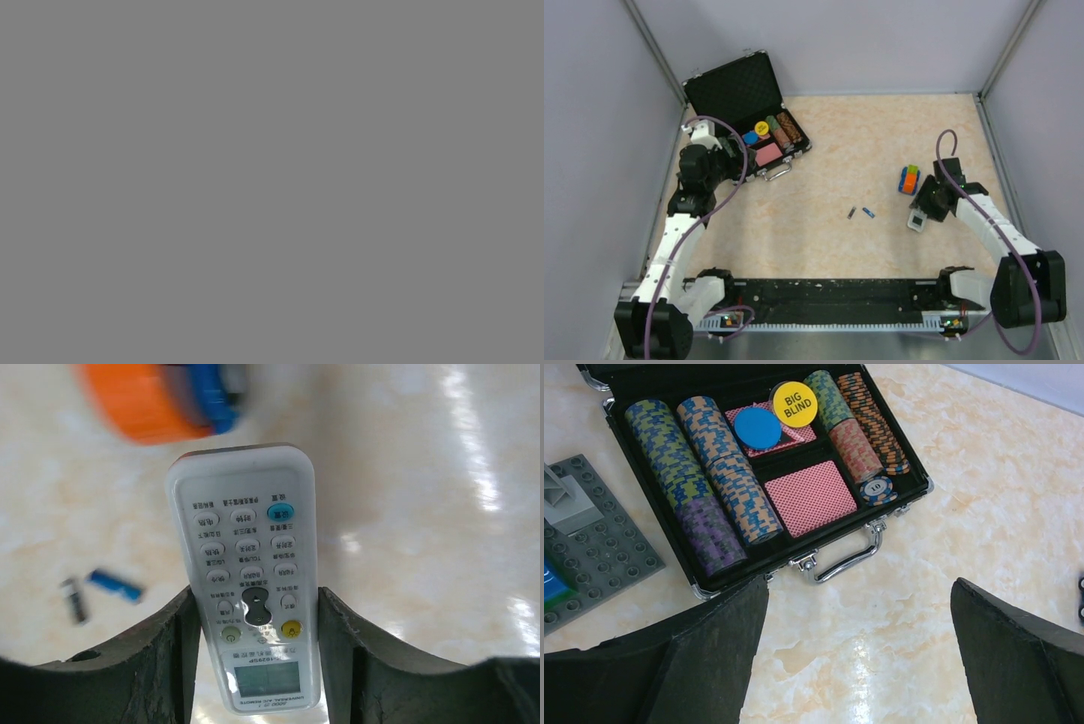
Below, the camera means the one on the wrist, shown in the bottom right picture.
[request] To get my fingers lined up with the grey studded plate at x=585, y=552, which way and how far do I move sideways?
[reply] Left 9.1 inches
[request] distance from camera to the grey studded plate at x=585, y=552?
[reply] 10.8 inches
